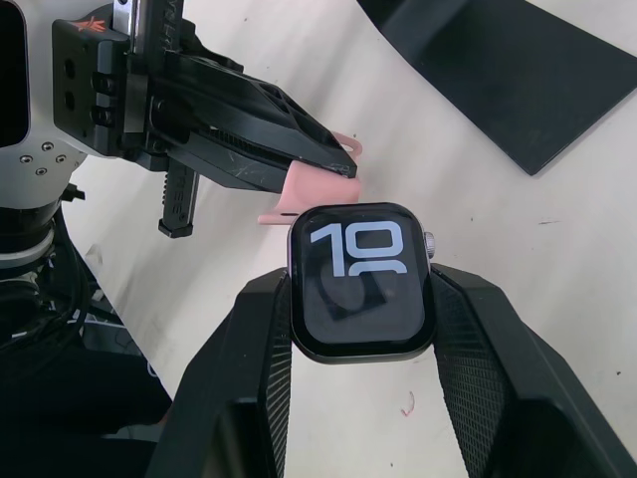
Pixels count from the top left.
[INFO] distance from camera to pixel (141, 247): 351 mm
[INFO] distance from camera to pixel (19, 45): 126 mm
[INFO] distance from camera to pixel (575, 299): 155 mm
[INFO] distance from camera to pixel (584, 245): 157 mm
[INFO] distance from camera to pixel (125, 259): 363 mm
